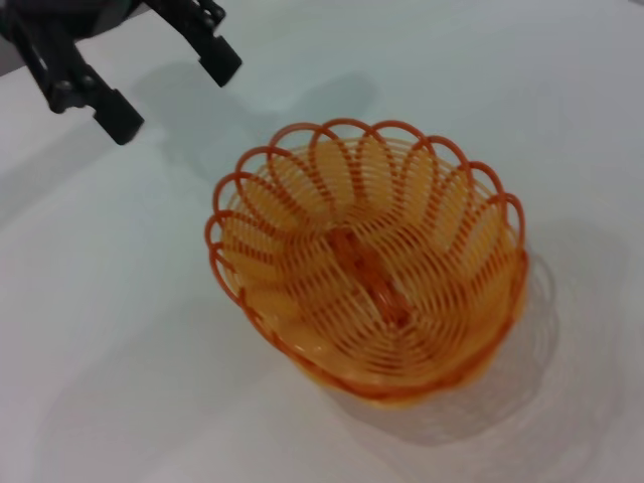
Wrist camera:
**Question:** From the camera, how far is the point at <50, 33>? Roughly is fine.
**Answer:** 27 cm

**Question:** Determine whether the point at <569, 291> is positioned at a distance of less than 70 cm from the camera. Answer yes or no.
**Answer:** yes

**Question:** Depth estimate for the point at <199, 245>, please. Roughly is fine.
**Answer:** 38 cm

**Question:** I'd like to know the distance between the point at <569, 291> and the point at <199, 245>. Roughly is fine.
**Answer:** 21 cm

